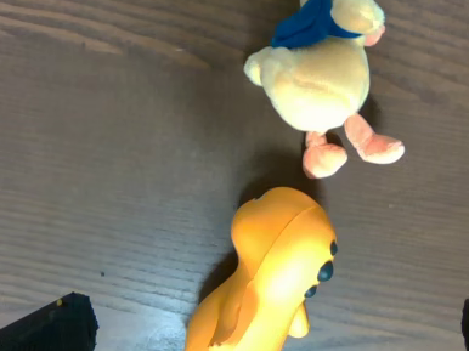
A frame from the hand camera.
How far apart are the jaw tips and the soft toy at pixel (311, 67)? The soft toy at pixel (311, 67) lies roughly 169 millimetres from the fingertips.
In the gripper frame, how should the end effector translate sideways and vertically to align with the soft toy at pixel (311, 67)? To line the gripper up with the soft toy at pixel (311, 67) in its own frame, it should move 22 millimetres right and 28 millimetres up.
